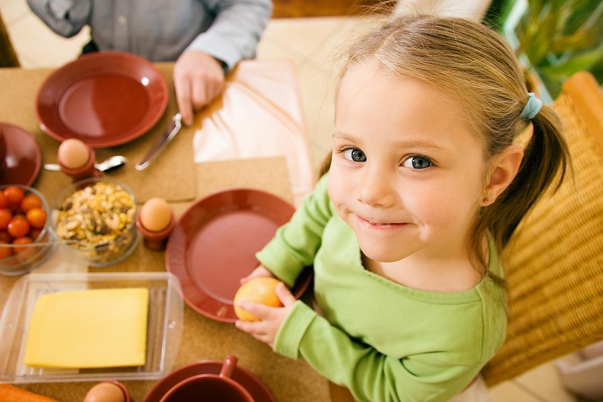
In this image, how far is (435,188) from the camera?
55 cm

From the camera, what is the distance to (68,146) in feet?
2.81

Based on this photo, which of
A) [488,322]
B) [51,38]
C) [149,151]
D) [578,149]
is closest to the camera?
[488,322]

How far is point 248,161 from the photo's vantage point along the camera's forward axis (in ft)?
3.26

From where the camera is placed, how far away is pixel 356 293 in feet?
2.54

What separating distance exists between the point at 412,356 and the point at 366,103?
41 centimetres

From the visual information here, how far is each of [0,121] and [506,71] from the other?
1.03 m

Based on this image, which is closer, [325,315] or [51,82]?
[325,315]

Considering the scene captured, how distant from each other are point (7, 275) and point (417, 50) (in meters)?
0.77

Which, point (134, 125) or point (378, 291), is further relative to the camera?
point (134, 125)

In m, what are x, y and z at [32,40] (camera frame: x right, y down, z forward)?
(-1.44, -0.86, 2.37)

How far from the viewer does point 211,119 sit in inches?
41.3

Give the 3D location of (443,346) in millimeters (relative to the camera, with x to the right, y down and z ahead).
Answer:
(212, 218, 661)

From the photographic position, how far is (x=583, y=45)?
5.96 feet

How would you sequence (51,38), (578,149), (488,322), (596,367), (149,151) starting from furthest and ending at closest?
(51,38)
(596,367)
(149,151)
(578,149)
(488,322)

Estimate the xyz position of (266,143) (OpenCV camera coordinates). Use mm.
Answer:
(-80, -134, 1026)

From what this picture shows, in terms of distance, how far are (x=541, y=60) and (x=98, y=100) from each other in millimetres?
1832

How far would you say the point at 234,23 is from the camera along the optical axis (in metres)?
1.26

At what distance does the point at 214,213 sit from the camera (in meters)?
0.92

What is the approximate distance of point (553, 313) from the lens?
0.82 meters

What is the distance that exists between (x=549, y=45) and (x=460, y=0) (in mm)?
450

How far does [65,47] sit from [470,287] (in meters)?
2.45
